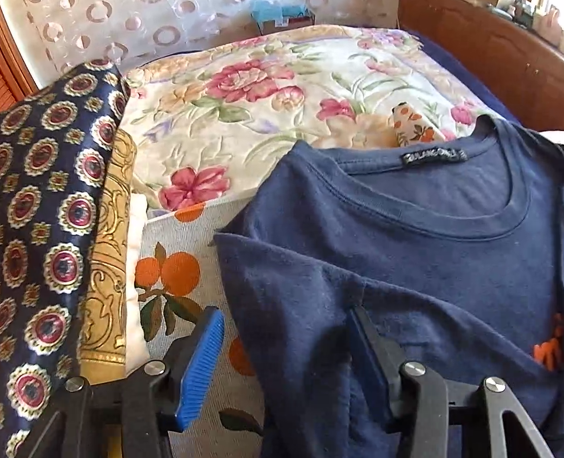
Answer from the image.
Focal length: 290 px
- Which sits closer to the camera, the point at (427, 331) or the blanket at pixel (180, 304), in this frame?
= point at (427, 331)
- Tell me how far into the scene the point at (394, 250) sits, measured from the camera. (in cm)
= 14.2
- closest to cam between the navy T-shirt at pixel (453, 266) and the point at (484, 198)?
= navy T-shirt at pixel (453, 266)
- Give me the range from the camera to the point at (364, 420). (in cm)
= 9.1
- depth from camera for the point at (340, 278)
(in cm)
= 12.3
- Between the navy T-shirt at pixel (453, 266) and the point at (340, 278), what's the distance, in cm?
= 6.9
